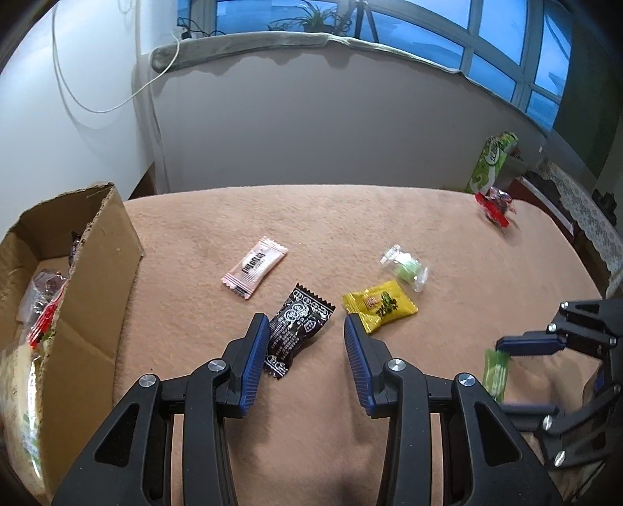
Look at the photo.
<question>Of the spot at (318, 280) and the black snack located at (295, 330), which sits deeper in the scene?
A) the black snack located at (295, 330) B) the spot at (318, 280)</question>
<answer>B</answer>
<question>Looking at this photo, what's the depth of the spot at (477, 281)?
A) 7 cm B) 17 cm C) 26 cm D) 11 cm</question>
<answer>B</answer>
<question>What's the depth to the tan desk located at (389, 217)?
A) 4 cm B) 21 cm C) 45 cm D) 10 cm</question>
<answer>B</answer>
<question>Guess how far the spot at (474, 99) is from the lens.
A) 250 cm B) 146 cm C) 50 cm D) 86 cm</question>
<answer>C</answer>
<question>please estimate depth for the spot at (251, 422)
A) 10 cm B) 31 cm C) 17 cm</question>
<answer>A</answer>
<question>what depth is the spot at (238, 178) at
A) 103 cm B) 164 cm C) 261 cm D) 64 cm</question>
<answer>D</answer>
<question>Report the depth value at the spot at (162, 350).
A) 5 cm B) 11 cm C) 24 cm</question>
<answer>B</answer>
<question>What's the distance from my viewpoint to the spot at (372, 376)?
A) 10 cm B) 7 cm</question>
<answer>B</answer>
